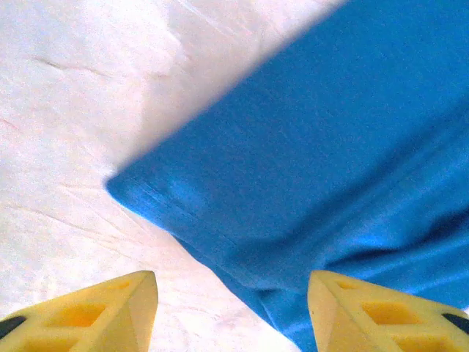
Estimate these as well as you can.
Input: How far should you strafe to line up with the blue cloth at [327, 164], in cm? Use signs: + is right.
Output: +4.5
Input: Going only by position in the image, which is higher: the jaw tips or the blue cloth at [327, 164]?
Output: the blue cloth at [327, 164]
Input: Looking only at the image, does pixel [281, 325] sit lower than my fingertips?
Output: yes
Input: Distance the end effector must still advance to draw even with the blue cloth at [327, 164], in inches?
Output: 2.2
